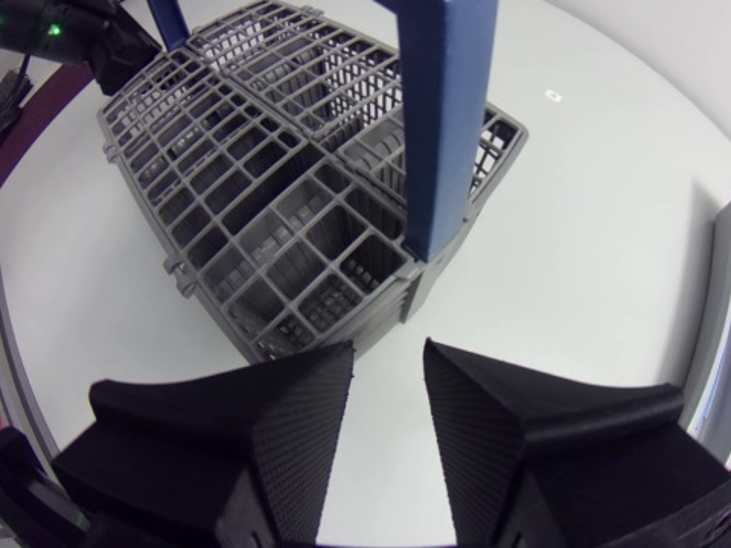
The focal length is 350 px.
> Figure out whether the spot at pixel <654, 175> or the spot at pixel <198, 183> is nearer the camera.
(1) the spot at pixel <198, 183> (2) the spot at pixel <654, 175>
1
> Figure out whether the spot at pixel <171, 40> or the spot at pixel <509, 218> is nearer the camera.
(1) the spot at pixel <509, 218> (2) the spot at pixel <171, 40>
2
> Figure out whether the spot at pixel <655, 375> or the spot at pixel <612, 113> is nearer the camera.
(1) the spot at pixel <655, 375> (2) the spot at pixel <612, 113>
1
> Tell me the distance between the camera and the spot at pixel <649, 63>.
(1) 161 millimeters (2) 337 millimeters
2
